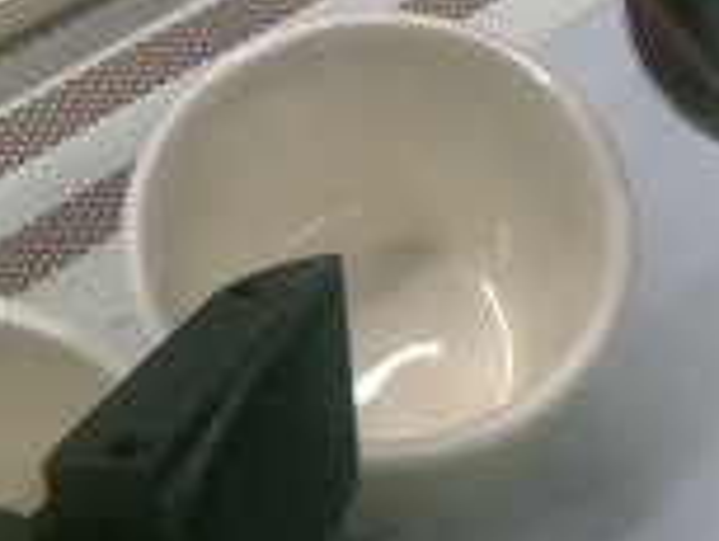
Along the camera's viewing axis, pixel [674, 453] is 0.184m out.
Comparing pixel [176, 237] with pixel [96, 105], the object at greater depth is pixel [96, 105].
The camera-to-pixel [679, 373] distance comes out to 0.190m.
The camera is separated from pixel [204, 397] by 0.075m.
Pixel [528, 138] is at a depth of 0.146m.
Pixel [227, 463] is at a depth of 0.075m.
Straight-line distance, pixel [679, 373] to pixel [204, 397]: 0.135m.
